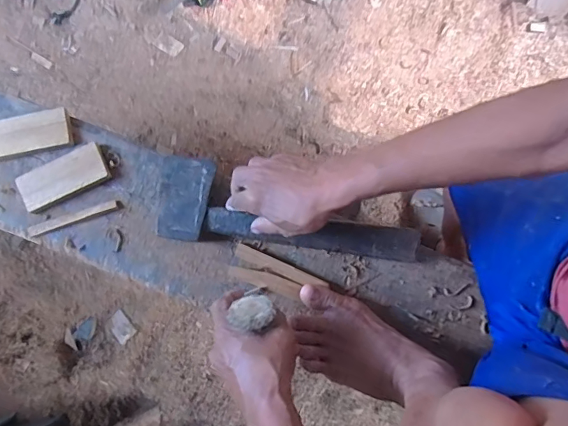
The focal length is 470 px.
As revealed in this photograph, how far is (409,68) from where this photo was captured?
4.265 ft

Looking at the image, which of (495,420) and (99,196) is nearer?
(495,420)

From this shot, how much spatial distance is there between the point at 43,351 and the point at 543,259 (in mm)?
1033

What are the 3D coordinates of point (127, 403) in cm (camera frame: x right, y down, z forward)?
(-35.5, 43.0, 102.9)

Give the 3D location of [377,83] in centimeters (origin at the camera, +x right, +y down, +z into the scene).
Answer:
(25.3, -35.1, 128.9)

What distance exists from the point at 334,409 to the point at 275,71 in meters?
0.867

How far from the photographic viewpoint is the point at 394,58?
4.290ft

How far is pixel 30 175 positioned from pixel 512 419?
61.6 cm

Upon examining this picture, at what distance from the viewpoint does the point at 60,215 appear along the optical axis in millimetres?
621

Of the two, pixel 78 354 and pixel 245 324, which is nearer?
pixel 245 324

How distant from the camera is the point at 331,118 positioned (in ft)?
4.196

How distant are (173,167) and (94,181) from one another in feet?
0.374

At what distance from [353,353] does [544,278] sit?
218 mm

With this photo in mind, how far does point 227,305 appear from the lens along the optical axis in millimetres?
508

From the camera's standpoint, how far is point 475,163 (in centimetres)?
40.9

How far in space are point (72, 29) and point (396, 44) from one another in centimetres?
91.5

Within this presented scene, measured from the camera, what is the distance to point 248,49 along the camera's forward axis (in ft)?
4.273

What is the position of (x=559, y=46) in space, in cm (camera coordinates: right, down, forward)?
(73.4, -44.6, 130.5)

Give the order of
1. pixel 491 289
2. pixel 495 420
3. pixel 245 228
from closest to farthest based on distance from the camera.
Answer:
pixel 495 420 < pixel 491 289 < pixel 245 228

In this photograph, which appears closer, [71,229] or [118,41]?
[71,229]

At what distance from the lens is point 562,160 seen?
0.384 metres

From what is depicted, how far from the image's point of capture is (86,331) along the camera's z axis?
1091 mm

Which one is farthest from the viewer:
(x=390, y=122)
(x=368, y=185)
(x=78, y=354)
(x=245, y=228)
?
(x=390, y=122)
